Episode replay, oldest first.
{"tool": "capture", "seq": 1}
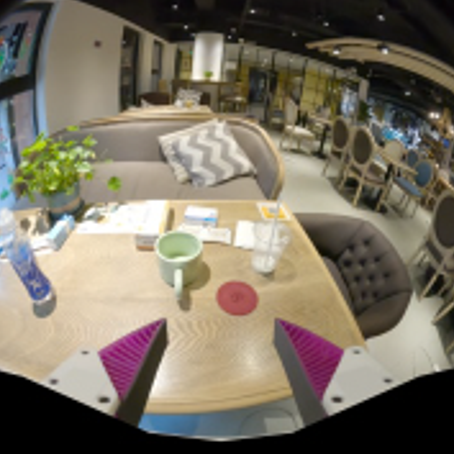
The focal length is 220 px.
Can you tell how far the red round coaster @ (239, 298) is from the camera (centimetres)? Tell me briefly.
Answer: Estimated at 46.6 cm.
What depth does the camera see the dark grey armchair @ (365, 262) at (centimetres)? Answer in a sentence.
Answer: The dark grey armchair @ (365, 262) sits about 83.1 cm away.
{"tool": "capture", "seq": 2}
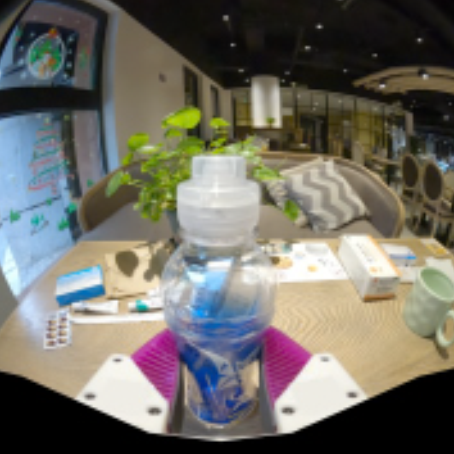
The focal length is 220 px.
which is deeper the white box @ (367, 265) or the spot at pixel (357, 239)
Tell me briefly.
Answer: Looks like the spot at pixel (357, 239).
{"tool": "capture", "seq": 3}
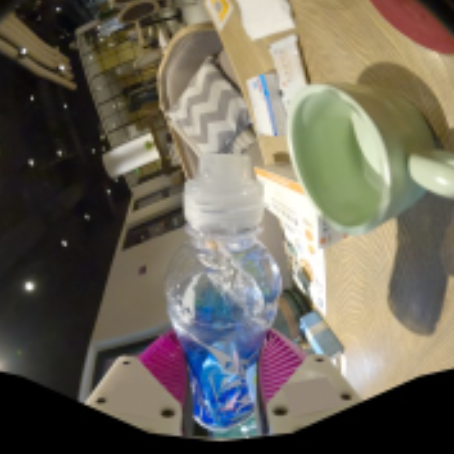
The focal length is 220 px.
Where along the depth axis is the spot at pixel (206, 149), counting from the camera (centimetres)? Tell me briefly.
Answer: Close to 110.0 cm.
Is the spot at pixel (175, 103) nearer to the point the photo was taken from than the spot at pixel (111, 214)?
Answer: yes
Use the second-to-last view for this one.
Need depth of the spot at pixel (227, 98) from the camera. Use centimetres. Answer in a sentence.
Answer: I'd say 556.8 cm.
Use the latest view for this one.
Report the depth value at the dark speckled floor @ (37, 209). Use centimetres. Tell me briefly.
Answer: Roughly 234.8 cm from the viewpoint.
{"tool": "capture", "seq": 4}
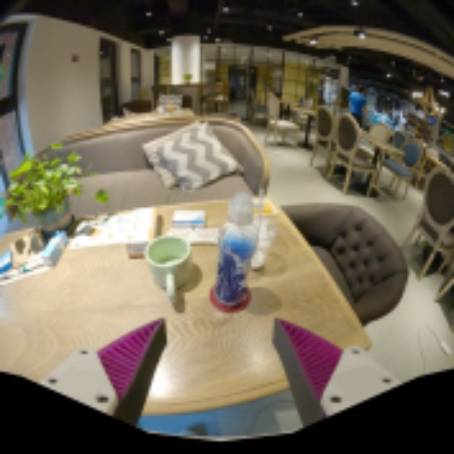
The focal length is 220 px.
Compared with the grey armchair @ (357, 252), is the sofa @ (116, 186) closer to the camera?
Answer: no
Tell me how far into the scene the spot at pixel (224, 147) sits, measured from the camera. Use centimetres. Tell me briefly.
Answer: 143.4 cm.
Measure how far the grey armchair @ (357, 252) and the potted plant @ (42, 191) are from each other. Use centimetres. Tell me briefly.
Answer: Just about 118.1 cm.
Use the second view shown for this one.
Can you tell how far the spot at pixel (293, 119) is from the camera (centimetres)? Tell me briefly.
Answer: 536.5 cm from the camera.
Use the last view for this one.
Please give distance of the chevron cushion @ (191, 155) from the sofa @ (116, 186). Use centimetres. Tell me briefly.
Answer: roughly 53.3 cm
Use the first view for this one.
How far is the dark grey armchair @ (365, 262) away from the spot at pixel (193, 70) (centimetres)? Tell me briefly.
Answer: Estimated: 508.3 cm.
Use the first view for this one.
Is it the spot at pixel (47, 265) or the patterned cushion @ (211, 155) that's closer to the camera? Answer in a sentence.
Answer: The spot at pixel (47, 265) is closer.
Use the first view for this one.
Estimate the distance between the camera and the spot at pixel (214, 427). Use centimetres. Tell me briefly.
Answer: Roughly 65.3 cm.
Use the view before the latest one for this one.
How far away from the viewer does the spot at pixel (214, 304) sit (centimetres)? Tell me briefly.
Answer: About 9.1 cm.
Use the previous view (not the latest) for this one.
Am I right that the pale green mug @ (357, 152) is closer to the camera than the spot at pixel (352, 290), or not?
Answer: yes
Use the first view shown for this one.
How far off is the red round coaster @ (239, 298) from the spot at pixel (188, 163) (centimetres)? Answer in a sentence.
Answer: My estimate is 103.1 cm.
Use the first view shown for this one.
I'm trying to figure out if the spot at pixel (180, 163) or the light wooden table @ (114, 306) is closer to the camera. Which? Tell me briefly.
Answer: The light wooden table @ (114, 306).
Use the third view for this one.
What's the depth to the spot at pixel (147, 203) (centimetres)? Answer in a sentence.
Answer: The spot at pixel (147, 203) sits about 535.1 cm away.
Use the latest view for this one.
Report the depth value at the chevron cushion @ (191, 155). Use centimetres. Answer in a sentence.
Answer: The camera is 131.9 cm from the chevron cushion @ (191, 155).
